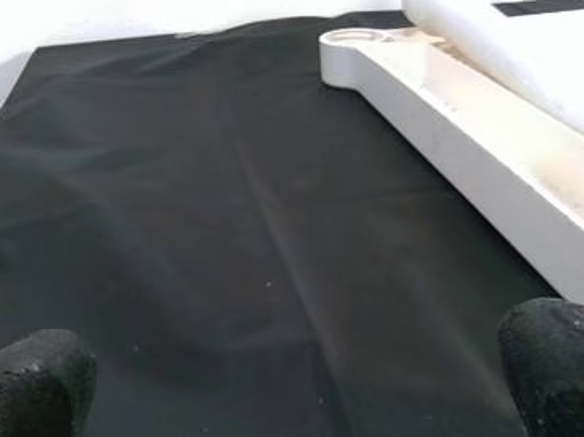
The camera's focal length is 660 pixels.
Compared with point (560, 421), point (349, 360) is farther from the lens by 144 millimeters.
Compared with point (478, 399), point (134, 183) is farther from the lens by 143 millimeters.
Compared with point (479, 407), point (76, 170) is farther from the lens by 164 millimeters.
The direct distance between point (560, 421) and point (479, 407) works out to 131 millimeters.
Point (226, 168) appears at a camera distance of 362 millimeters.
